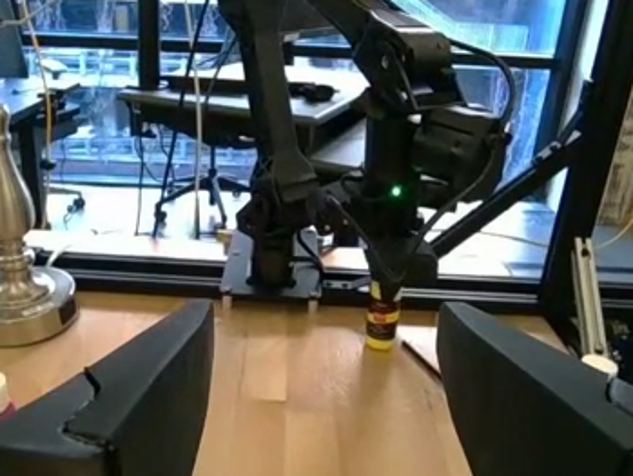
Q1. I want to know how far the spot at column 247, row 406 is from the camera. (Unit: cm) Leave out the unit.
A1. 56.6

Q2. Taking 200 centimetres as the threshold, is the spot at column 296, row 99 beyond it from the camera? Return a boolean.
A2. False

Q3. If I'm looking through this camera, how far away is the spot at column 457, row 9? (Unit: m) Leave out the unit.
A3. 3.462

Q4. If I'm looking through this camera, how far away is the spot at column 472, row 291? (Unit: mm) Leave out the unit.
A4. 794

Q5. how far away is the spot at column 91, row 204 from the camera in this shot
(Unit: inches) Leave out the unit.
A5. 124.0

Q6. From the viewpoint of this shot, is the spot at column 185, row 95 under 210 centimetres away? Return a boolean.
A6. True

